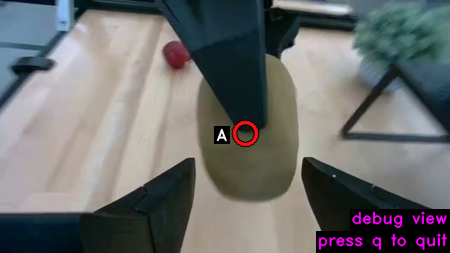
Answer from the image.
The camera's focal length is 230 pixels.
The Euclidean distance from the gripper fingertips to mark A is 2.2 cm.
